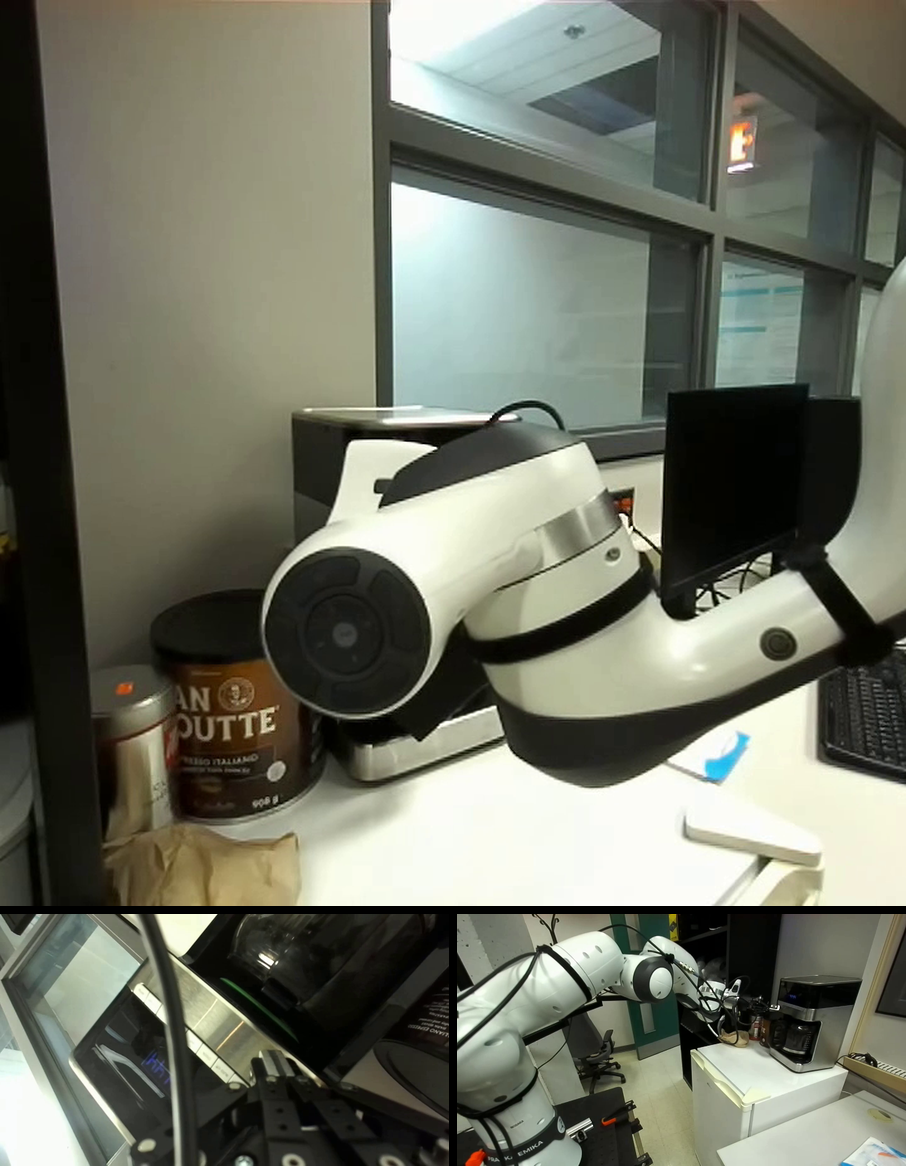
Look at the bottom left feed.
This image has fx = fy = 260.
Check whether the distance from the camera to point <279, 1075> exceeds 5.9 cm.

Yep.

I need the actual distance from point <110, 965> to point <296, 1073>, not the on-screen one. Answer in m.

Approximately 0.969 m.

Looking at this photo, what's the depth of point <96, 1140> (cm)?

Approximately 66.4 cm.

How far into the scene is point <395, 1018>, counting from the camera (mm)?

Approximately 201 mm.

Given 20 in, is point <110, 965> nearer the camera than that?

Nope.

